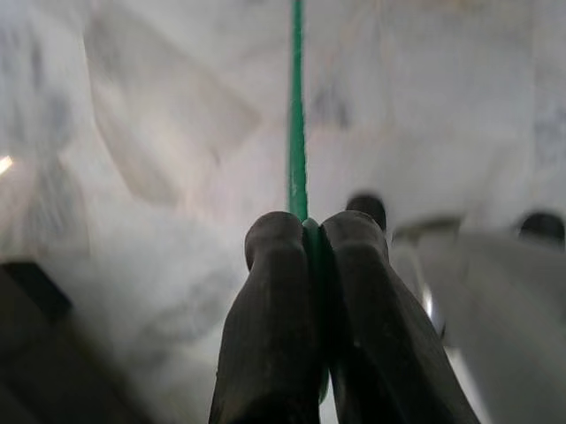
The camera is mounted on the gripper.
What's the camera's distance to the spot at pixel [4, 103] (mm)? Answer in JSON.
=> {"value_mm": 657}
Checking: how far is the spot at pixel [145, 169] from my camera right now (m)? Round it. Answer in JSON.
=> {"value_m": 0.65}
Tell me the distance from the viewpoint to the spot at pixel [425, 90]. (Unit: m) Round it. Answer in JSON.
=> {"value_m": 0.58}
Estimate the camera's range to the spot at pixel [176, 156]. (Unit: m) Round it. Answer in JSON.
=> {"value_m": 0.64}
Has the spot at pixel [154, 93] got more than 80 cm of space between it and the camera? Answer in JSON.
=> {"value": false}
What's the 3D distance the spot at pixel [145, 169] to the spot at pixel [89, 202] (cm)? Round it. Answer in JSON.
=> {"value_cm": 13}
